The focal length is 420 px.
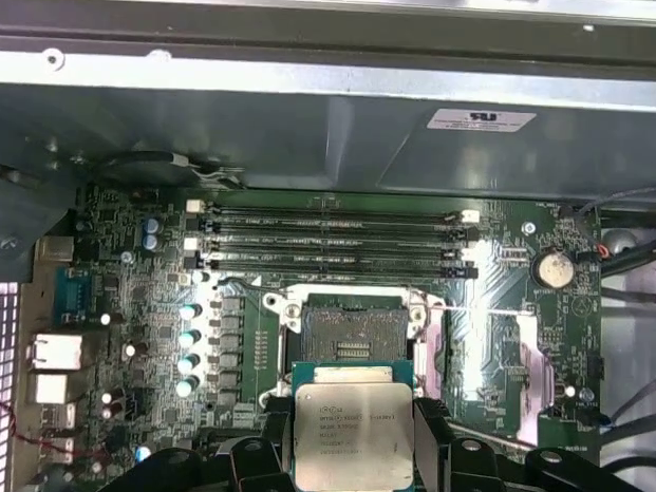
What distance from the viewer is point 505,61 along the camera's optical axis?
0.303 feet

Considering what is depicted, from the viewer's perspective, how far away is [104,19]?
0.090m

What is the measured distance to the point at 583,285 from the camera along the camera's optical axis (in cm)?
24.1

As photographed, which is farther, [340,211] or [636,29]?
[340,211]

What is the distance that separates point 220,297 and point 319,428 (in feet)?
0.361

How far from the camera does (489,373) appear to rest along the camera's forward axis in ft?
0.775

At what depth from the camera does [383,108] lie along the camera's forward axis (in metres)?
0.124

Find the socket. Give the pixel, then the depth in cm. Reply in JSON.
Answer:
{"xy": [350, 329], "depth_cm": 23.3}

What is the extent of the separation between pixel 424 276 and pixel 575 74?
15.4cm

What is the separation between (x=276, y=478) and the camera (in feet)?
0.304

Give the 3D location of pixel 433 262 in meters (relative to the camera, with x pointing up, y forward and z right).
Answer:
(-0.009, 0.238, 0.060)

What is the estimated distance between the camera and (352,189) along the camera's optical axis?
236mm

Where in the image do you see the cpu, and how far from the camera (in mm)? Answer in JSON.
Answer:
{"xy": [352, 431], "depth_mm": 149}

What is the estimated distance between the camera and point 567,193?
0.755ft

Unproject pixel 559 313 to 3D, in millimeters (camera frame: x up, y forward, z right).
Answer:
(-39, 239, 134)

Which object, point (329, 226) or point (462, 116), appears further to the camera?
point (329, 226)

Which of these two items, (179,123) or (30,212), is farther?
(30,212)

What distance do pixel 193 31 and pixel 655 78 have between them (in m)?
0.103

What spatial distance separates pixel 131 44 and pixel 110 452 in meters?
0.221
